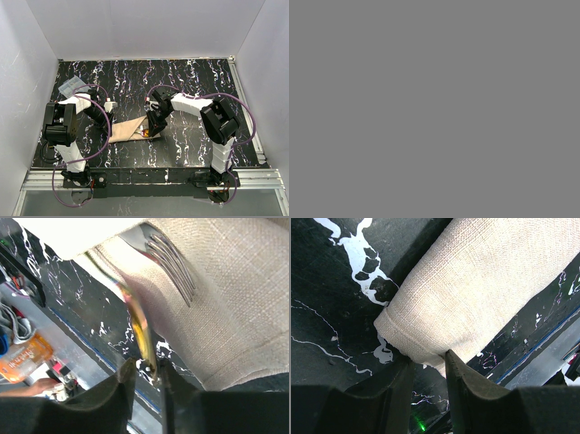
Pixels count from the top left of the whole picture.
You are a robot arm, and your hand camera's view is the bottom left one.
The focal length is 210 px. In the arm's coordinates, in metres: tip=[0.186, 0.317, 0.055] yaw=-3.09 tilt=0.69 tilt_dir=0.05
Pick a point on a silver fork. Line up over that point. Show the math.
Silver fork: at (173, 262)
Where the gripper would land: (158, 349)
Offset right in the picture ≈ 0.010 m
Offset up in the picture ≈ 0.075 m
Picture right, in the arm's axes = (cos(yaw), sin(yaw)) = (cos(-3.09), sin(-3.09)) = (-0.999, -0.052)
Picture up, in the arm's axes = (-sin(yaw), cos(yaw)) = (0.052, -0.999)
Move = offset right × picture right + offset up × picture up = 0.010 × (-0.999, -0.052) + 0.075 × (0.052, -0.999) = (-0.006, -0.075) m
Goal = tip + move = (0.186, 0.317) + (-0.006, -0.075) = (0.180, 0.242) m
Length of the move = √((-0.006)² + (-0.075)²) = 0.075 m
Lined up before moving (within 0.02 m)? 0.075 ≥ 0.02, so no
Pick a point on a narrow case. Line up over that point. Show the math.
Narrow case: at (253, 286)
Where the gripper would land: (158, 349)
Offset right in the picture ≈ 0.046 m
Offset up in the picture ≈ 0.083 m
Picture right, in the arm's axes = (cos(yaw), sin(yaw)) = (cos(-3.09), sin(-3.09)) = (-0.999, -0.052)
Picture up, in the arm's axes = (-sin(yaw), cos(yaw)) = (0.052, -0.999)
Move = offset right × picture right + offset up × picture up = 0.046 × (-0.999, -0.052) + 0.083 × (0.052, -0.999) = (-0.042, -0.085) m
Goal = tip + move = (0.186, 0.317) + (-0.042, -0.085) = (0.144, 0.232) m
Length of the move = √((-0.042)² + (-0.085)²) = 0.095 m
Lined up before moving (within 0.02 m)? 0.095 ≥ 0.02, so no
